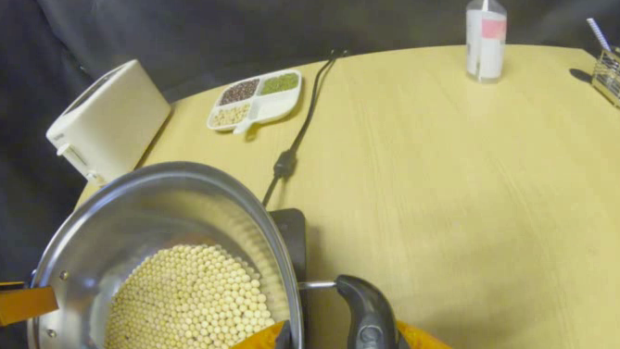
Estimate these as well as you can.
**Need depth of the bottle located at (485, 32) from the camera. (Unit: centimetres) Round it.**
34 cm, roughly.

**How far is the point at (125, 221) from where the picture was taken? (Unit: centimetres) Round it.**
About 24 cm from the camera.

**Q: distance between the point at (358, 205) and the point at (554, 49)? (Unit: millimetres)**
About 639 mm, straight-line.

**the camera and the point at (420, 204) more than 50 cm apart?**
No

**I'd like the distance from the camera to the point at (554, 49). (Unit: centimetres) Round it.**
Its depth is about 45 cm.

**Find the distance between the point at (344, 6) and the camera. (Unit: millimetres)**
Depth: 499 mm.

